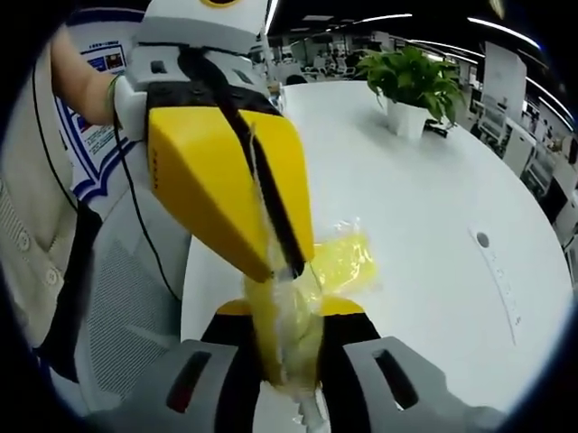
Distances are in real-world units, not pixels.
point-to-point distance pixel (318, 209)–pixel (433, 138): 58.7 centimetres
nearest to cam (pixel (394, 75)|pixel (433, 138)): Pixel (394, 75)
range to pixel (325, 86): 124.6 centimetres
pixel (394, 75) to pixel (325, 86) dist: 104.2 centimetres
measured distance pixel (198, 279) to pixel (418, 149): 68.3 centimetres
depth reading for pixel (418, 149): 48.5 centimetres
